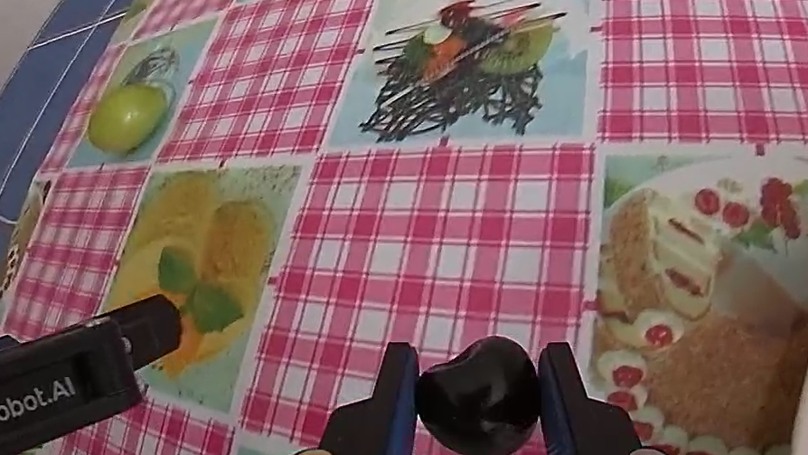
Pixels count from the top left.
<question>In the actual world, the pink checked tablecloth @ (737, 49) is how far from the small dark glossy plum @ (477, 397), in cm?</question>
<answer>I'd say 17.5 cm.</answer>
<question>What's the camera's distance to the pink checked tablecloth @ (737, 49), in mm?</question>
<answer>The pink checked tablecloth @ (737, 49) sits about 199 mm away.</answer>
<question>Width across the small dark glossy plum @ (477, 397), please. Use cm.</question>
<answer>Maybe 2.6 cm.</answer>
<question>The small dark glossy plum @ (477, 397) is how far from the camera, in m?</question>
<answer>0.109 m from the camera.</answer>
